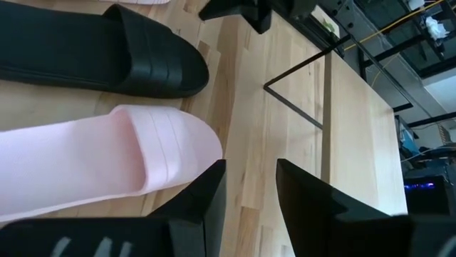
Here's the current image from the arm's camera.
[request] How far up or down in the gripper frame must the TCP shift to be aligned with the black rubber slide @ column 115, row 53, in inches? Roughly is fine.
[reply] 2 up
